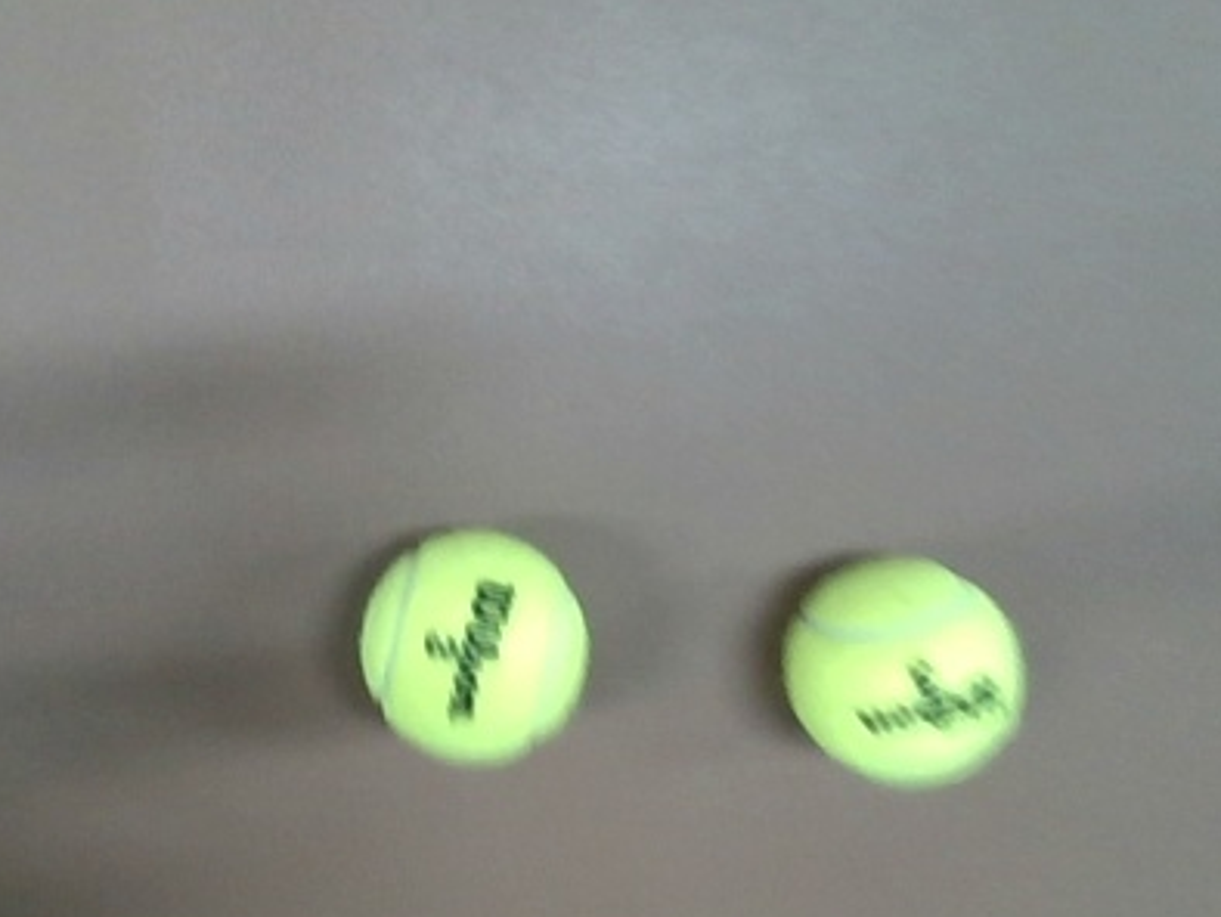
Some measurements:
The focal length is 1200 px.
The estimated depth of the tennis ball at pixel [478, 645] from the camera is 336 mm.
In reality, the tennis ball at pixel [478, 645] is 64 mm wide.
